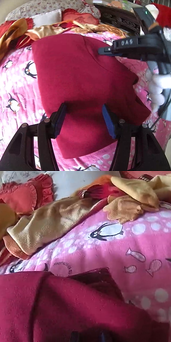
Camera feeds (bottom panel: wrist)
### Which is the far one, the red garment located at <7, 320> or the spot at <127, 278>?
the spot at <127, 278>

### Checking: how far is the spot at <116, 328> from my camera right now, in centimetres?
10.5 cm

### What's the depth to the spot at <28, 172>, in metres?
0.733 m

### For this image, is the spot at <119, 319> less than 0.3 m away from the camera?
yes

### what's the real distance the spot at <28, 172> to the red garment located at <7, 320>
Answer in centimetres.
80.8 cm

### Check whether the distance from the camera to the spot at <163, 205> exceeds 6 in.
yes

